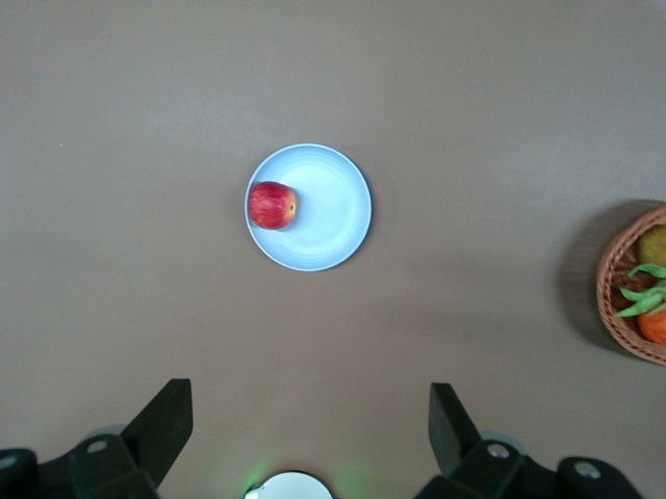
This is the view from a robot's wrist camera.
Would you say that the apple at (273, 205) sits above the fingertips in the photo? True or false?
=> True
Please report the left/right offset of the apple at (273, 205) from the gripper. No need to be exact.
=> 8 centimeters to the left
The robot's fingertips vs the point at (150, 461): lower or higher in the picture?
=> Higher
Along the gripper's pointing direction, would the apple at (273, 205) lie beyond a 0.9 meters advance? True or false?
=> False
